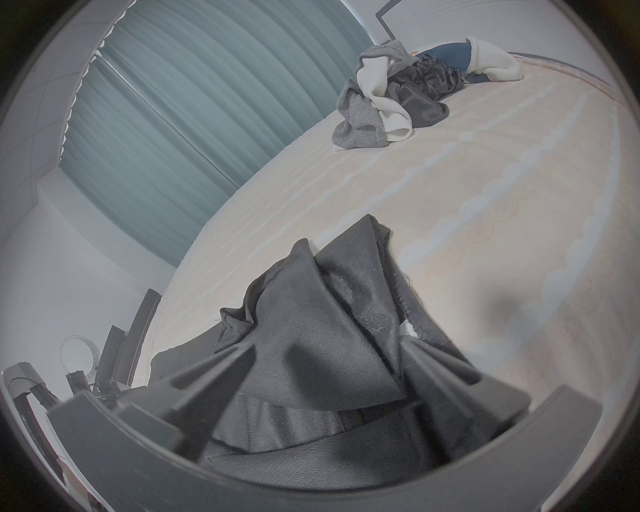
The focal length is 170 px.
Which one is more distant from the lens: the point at (259, 137) or the point at (398, 195)?
The point at (259, 137).
What is the depth value of the point at (285, 190)? (in millimetres)
~370 mm.
depth from camera for the point at (215, 181)
(in millimetres)
~1441 mm.
Distance from camera: which is greater, the point at (182, 336) or the point at (431, 147)?
The point at (182, 336).
